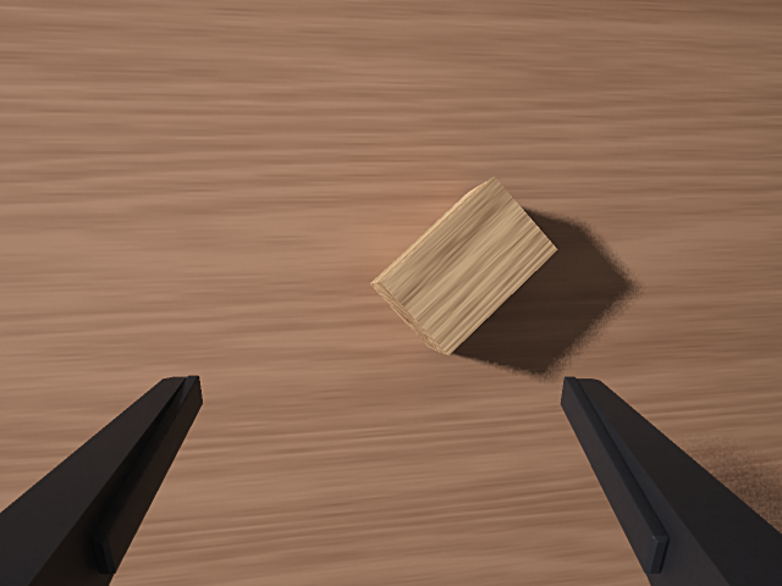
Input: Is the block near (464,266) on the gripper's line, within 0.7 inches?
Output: No.
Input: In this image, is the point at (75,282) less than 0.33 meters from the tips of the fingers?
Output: Yes.
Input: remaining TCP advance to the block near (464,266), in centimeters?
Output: About 9.9 centimeters, forward only.
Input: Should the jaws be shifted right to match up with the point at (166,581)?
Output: No.
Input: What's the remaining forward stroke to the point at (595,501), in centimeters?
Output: Approximately 9.9 centimeters.
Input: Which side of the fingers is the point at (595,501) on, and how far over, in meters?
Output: Approximately 0.088 meters to the right.
